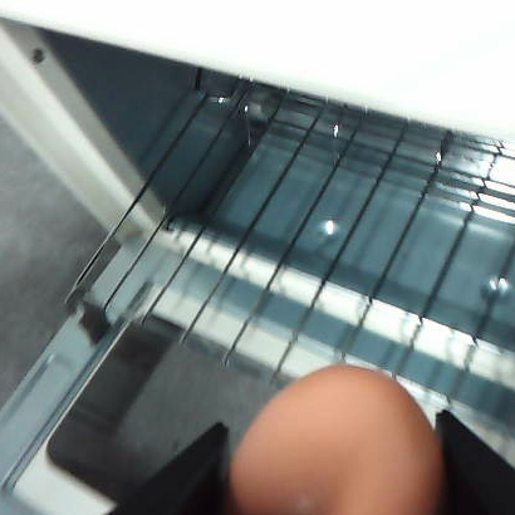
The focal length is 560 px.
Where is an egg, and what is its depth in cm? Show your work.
Position in the image: (336, 501)
Edges: (227, 484), (444, 484)
Span in the image = 444 - 227 = 217 px
Real span: about 3.7 cm
Distance from the camera = focal length * real span / span in the image = 560 * 3.7 / 217 = 9.5 cm
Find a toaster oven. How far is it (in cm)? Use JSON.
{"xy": [297, 231], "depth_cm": 33.7}
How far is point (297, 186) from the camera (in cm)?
35.2
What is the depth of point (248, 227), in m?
0.34
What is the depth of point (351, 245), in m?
0.33
